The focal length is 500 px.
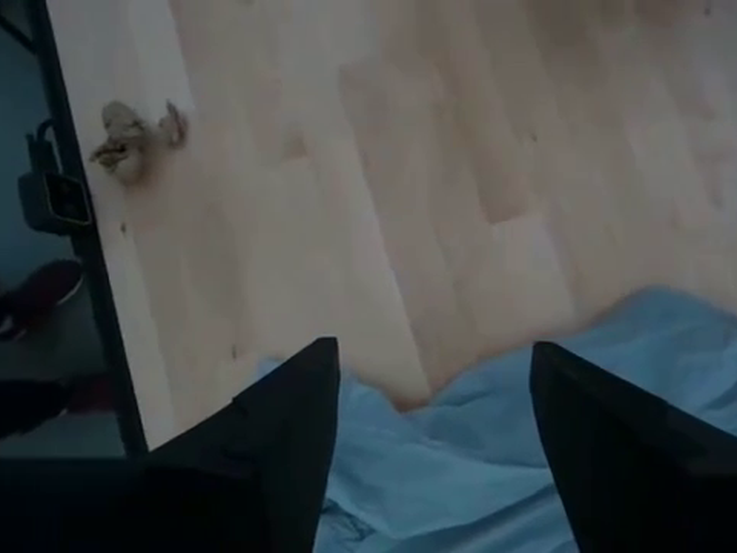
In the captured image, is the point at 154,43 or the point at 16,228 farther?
the point at 16,228

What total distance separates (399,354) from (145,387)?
22.5 cm

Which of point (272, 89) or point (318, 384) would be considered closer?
point (318, 384)

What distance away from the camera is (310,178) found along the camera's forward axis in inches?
17.18

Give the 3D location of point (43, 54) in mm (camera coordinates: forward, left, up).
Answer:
(489, 314, 214)

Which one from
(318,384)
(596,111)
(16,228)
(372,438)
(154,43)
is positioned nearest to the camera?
(318,384)

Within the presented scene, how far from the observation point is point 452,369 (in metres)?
0.40

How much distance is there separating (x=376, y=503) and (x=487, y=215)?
0.774ft

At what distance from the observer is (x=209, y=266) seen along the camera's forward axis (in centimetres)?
44.2

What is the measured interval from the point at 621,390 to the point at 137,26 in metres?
0.54

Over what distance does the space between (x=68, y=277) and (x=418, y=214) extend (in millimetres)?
1098

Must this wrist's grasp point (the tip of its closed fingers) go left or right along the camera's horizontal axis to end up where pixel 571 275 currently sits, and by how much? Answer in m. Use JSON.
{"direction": "right", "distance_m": 0.150}

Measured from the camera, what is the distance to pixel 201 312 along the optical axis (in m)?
0.44

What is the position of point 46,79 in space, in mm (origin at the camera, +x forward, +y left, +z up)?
(485, 309, 189)

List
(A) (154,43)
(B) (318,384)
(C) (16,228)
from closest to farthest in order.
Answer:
(B) (318,384) < (A) (154,43) < (C) (16,228)

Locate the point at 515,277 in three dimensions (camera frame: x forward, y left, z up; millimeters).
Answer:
(403, -119, -1)

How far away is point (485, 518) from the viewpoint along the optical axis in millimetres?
326

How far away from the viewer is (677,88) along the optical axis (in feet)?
1.31

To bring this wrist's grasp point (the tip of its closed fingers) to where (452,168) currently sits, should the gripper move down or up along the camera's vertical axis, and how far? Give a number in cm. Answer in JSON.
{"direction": "up", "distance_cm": 11.0}

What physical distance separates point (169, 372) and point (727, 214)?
1.570 ft

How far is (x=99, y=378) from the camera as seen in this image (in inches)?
46.13

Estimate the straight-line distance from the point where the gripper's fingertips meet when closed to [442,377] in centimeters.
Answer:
30.4

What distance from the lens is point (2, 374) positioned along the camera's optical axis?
1.23 m

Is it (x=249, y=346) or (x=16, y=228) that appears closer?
(x=249, y=346)

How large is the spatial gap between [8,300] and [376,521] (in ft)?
3.98

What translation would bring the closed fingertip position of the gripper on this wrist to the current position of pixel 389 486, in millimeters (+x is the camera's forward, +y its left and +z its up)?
(228, 0, -123)

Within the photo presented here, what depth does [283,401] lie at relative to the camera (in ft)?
0.25
